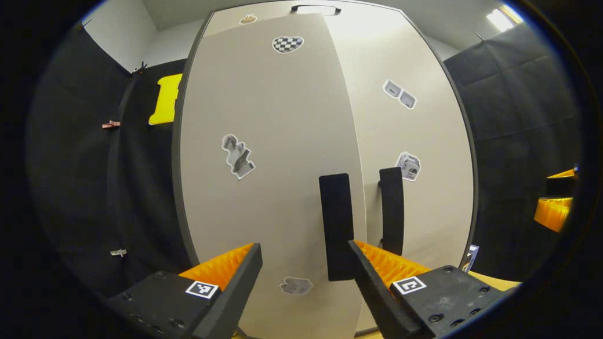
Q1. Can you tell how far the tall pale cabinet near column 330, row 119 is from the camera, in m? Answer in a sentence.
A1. The tall pale cabinet near column 330, row 119 is at a depth of 0.197 metres.

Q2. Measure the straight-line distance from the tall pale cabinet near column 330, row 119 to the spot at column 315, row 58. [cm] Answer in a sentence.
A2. The Euclidean distance from the tall pale cabinet near column 330, row 119 to the spot at column 315, row 58 measures 10.5 centimetres.

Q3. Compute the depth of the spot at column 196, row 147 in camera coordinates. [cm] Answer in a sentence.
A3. The z-distance from the camera to the spot at column 196, row 147 is 21.4 centimetres.

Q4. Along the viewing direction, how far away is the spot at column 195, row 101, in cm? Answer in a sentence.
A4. Measured from the camera, the spot at column 195, row 101 is 22.0 centimetres away.

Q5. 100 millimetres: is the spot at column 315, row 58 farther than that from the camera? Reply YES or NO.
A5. YES

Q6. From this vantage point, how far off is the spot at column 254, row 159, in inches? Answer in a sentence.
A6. The spot at column 254, row 159 has a depth from the camera of 8.1 inches.

